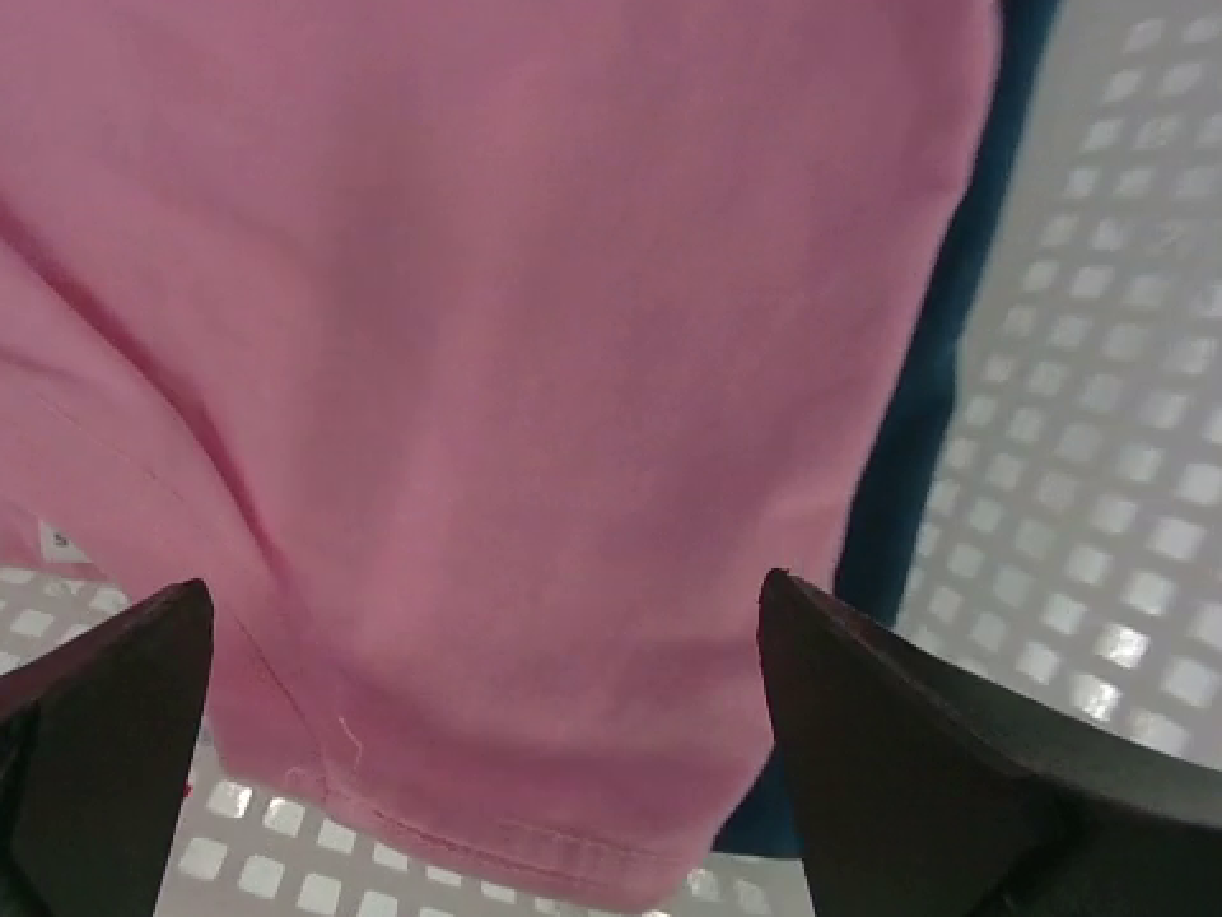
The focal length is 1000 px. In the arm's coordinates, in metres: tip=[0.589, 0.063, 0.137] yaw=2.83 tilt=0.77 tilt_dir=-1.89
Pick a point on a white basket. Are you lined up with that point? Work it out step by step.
White basket: pixel (1108, 523)
Where the gripper would land if it went straight down: (483, 550)
Error right in the image ~ 0.114 m
Error up in the image ~ 0.005 m
Image right, in the arm's axes = (cos(yaw), sin(yaw)) = (cos(2.83), sin(2.83)) = (-0.952, 0.307)
Image up, in the arm's axes = (-sin(yaw), cos(yaw)) = (-0.307, -0.952)
Move = error right * image right + error up * image up = 0.114 * (-0.952, 0.307) + 0.005 * (-0.307, -0.952) = (-0.110, 0.030) m
Goal = tip + move = (0.589, 0.063) + (-0.110, 0.030) = (0.479, 0.093) m
Length of the move = sqrt((-0.110)**2 + 0.030**2) = 0.114 m
Lined up (within 0.02 m)? 0.114 >= 0.02, so no
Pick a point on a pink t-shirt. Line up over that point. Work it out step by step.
Pink t-shirt: pixel (413, 253)
Where the gripper would land if it went straight down: (483, 550)
Error right in the image ~ -0.013 m
Error up in the image ~ 0.056 m
Image right, in the arm's axes = (cos(yaw), sin(yaw)) = (cos(2.83), sin(2.83)) = (-0.952, 0.307)
Image up, in the arm's axes = (-sin(yaw), cos(yaw)) = (-0.307, -0.952)
Move = error right * image right + error up * image up = -0.013 * (-0.952, 0.307) + 0.056 * (-0.307, -0.952) = (-0.005, -0.057) m
Goal = tip + move = (0.589, 0.063) + (-0.005, -0.057) = (0.584, 0.006) m
Length of the move = sqrt((-0.005)**2 + (-0.057)**2) = 0.057 m
Lined up before moving (within 0.02 m)? 0.057 >= 0.02, so no
